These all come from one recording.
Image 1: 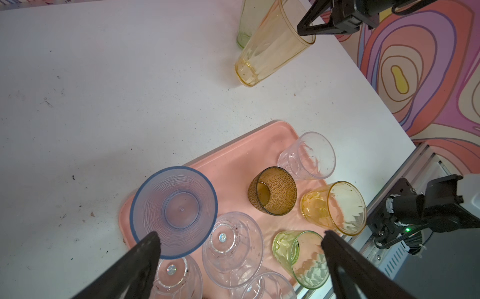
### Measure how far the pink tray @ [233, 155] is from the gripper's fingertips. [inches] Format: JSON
{"result_in": 10.3}

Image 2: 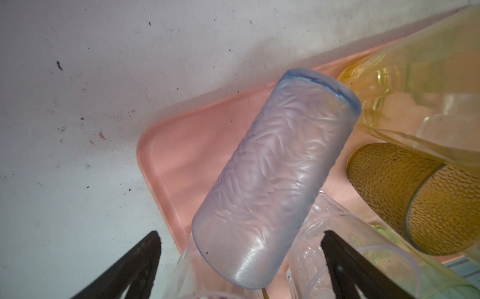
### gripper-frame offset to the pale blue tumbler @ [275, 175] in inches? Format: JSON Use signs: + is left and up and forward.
{"left_in": -0.9, "up_in": 0.9, "forward_in": 1.1}

